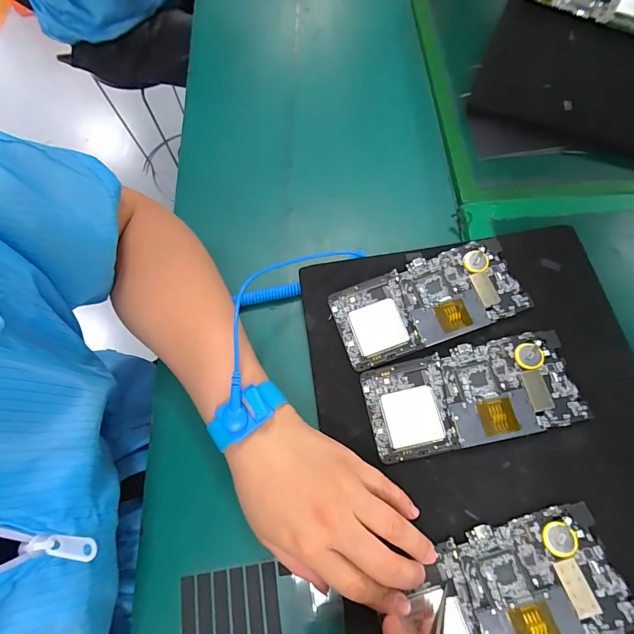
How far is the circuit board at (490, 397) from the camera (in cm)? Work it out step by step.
Edge pixels: (369, 418), (568, 375)
Real size ≈ 15.8 cm
Size in the image = √((568 − 369)² + (418 − 375)²) = 204 px
Focal length ≈ 370 px
Depth = focal length × real size / size in the image = 370 × 15.8 / 204 = 28.7 cm
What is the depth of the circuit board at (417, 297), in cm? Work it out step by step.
Edge pixels: (337, 331), (508, 267)
Real size ≈ 15.5 cm
Size in the image = √((508 − 337)² + (331 − 267)²) = 183 px
Depth = focal length × real size / size in the image = 370 × 15.5 / 183 = 31.3 cm
